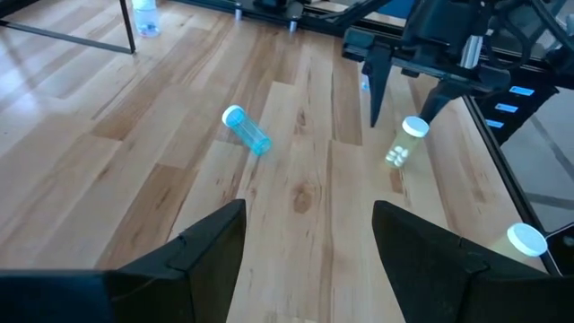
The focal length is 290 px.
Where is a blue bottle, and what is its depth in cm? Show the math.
Pixel: (236, 119)
Opposite edges: (226, 109), (267, 150)
Size in pixels = √((267 − 226)² + (150 − 109)²) = 58 px
Actual size ≈ 6.7 cm
Depth = focal length × actual size / size in pixels = 290 × 6.7 / 58 = 33.5 cm
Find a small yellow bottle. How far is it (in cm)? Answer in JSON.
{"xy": [413, 131], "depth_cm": 30.5}
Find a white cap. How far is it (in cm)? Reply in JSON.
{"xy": [526, 239], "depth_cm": 23.0}
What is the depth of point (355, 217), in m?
0.29
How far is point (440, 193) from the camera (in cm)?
33.3
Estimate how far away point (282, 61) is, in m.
0.47
